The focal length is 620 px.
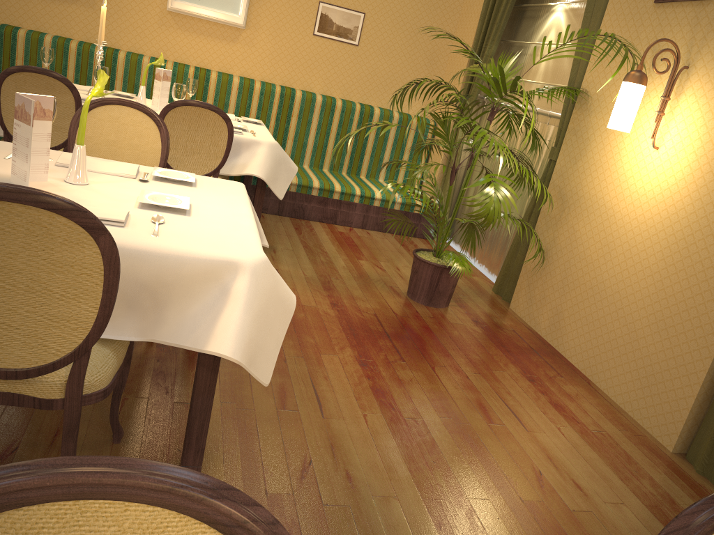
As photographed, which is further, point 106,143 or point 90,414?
point 106,143

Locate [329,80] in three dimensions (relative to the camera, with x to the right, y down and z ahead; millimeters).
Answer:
(-259, -1760, 5812)

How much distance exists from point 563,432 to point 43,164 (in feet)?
7.74

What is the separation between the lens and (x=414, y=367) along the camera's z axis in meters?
3.08

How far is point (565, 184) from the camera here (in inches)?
154

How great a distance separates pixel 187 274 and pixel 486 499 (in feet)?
4.35

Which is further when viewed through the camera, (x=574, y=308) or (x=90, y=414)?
(x=574, y=308)

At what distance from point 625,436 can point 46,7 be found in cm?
529

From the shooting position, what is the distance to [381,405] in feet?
8.70

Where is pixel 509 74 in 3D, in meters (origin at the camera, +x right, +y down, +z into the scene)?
(0.88, -1.12, 3.58)

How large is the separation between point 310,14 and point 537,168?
2.54m

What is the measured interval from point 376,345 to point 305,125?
10.1 feet

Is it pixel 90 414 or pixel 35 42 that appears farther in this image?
pixel 35 42

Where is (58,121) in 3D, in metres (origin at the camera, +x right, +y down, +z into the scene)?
(-1.68, -0.82, 3.47)

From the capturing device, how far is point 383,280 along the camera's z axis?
4280 millimetres

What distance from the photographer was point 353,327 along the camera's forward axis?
338 cm

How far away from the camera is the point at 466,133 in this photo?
3464mm

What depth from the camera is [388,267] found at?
4.59 metres

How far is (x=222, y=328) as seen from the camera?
1.64 meters

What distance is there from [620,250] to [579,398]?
84 centimetres

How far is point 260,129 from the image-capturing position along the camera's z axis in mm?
4474

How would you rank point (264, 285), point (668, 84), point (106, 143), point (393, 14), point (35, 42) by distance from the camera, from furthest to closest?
point (393, 14) → point (35, 42) → point (668, 84) → point (106, 143) → point (264, 285)

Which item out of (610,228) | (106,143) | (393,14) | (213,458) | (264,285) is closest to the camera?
(264,285)
